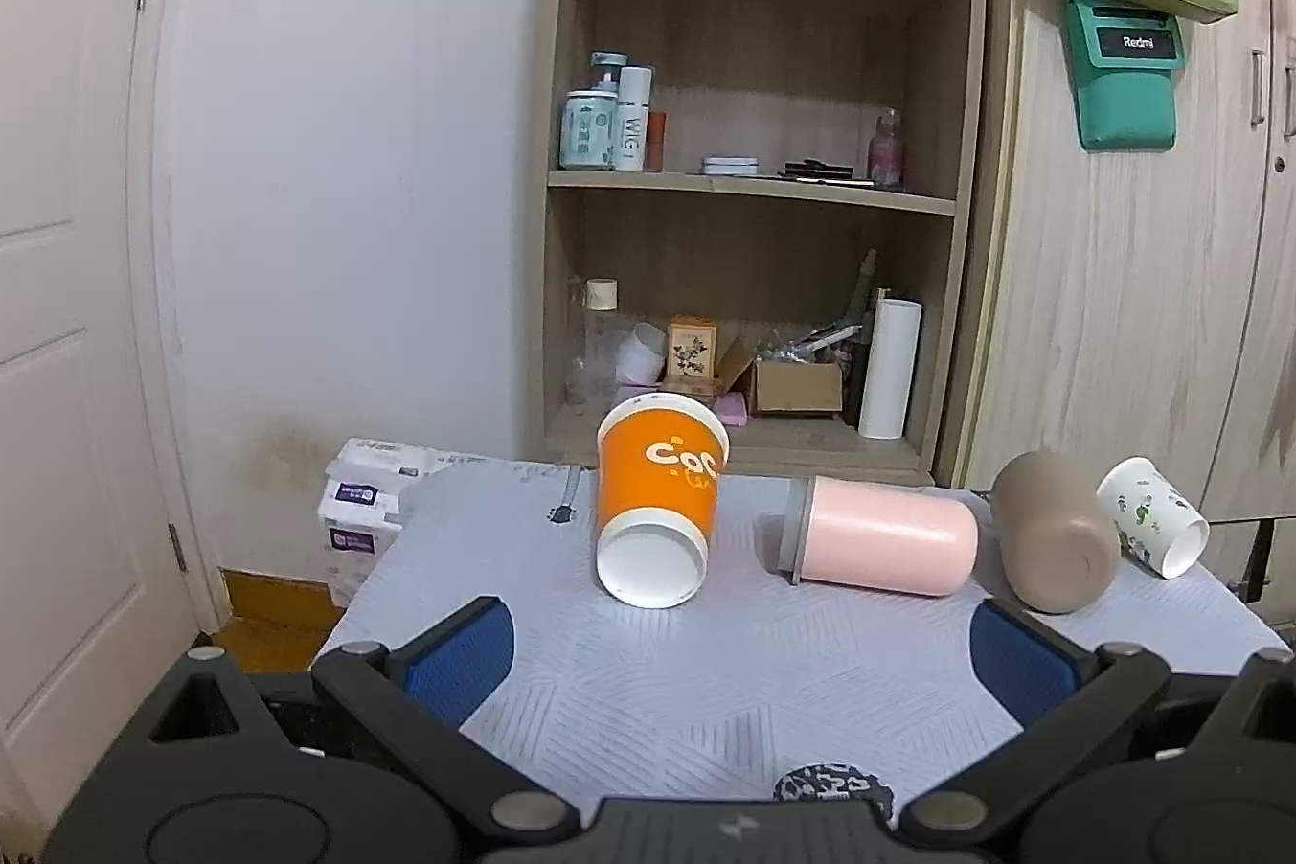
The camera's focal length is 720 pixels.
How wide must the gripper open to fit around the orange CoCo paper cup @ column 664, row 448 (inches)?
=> 2.6 inches.
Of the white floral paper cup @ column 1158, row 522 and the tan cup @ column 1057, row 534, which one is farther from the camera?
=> The white floral paper cup.
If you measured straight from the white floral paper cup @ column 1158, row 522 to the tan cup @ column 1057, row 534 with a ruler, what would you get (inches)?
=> 5.0 inches.
